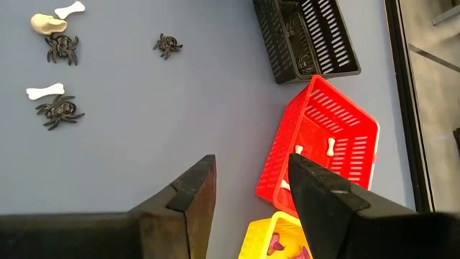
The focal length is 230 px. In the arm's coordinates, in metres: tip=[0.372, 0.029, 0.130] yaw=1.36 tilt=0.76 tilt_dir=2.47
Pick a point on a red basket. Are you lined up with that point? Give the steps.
Red basket: at (324, 144)
Spot straight below the gripper: (186, 185)
Error right in the picture: about 0.186 m
Error up in the picture: about 0.059 m
Picture right, in the arm's axes = (cos(yaw), sin(yaw)) = (cos(1.36), sin(1.36)) = (0.209, 0.978)
Picture up, in the arm's axes = (-sin(yaw), cos(yaw)) = (-0.978, 0.209)
Move = error right * picture right + error up * picture up = 0.186 * (0.209, 0.978) + 0.059 * (-0.978, 0.209) = (-0.019, 0.194) m
Goal = tip + move = (0.372, 0.029) + (-0.019, 0.194) = (0.353, 0.223) m
Length of the move = sqrt((-0.019)^2 + 0.194^2) = 0.195 m
Lined up (within 0.02 m)? 0.195 >= 0.02, so no
